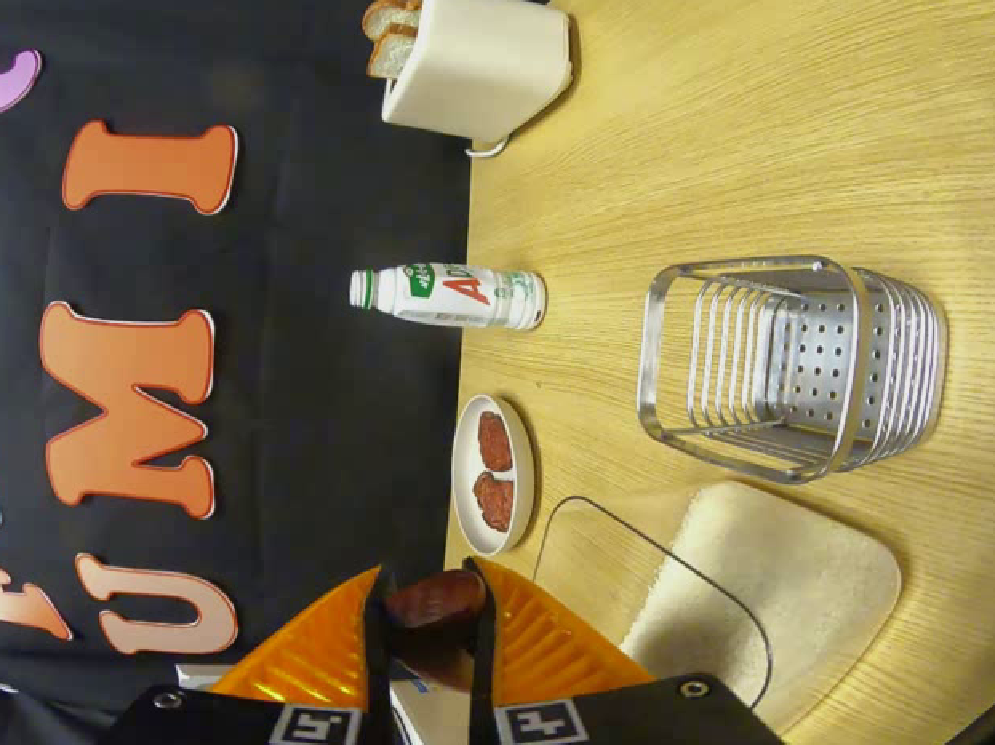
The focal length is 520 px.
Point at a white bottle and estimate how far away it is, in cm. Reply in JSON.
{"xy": [435, 291], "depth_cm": 45.2}
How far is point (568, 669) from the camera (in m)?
0.083
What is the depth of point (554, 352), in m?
0.468
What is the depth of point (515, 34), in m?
0.380
